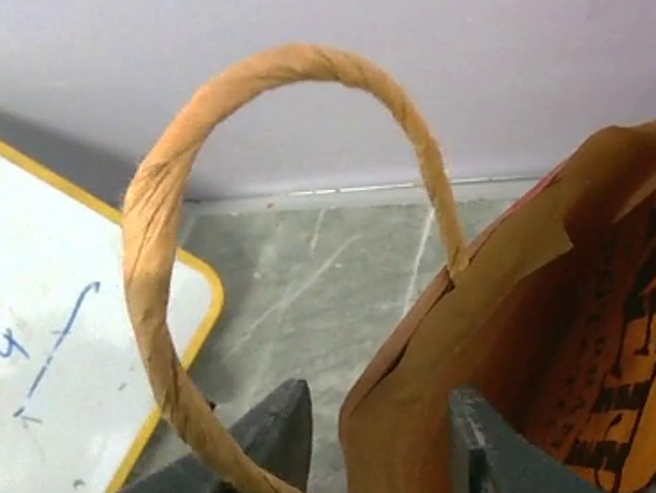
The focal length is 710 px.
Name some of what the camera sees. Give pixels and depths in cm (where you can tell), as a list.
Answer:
- bag (420, 352): 15.1 cm
- twisted handle (178, 172)

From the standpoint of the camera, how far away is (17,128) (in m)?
0.39

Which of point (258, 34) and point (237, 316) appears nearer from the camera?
point (258, 34)

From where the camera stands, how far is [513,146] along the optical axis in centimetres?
39.6

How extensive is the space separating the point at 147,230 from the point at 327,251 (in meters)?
0.35

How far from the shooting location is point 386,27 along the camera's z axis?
0.31 meters

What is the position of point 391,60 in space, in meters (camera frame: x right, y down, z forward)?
(0.030, -0.085, 0.329)

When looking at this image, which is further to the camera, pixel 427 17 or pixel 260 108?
pixel 260 108

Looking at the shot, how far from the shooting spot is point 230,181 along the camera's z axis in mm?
438

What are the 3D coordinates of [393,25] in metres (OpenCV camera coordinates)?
(0.028, -0.093, 0.308)

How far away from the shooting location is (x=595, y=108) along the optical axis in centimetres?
35.9

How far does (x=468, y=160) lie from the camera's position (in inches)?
16.24

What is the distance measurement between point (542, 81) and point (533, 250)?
197 mm

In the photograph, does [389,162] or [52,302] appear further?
[389,162]

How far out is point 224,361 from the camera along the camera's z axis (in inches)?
16.32

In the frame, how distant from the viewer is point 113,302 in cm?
37.8

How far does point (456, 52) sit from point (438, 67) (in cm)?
1.3

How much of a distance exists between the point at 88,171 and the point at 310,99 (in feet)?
0.49
